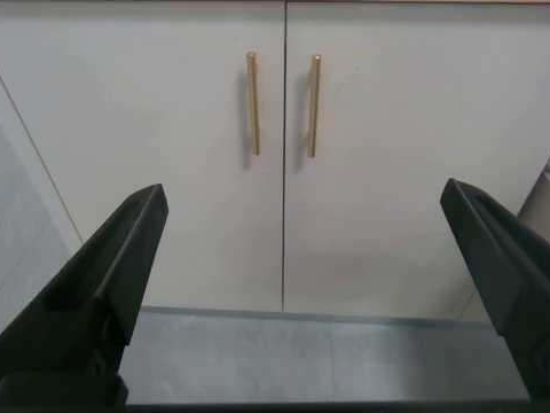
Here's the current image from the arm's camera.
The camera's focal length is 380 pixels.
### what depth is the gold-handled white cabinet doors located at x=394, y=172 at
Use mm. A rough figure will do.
550 millimeters.

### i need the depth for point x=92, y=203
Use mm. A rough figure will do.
629 millimeters.

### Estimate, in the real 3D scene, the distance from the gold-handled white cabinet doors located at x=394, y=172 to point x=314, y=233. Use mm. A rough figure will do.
175 millimeters.

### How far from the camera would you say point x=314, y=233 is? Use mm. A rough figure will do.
646 millimeters.

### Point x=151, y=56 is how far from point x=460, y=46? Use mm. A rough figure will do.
366 millimeters.

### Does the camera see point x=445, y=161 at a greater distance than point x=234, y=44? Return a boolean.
True

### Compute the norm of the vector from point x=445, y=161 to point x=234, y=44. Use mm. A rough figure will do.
332 millimeters.

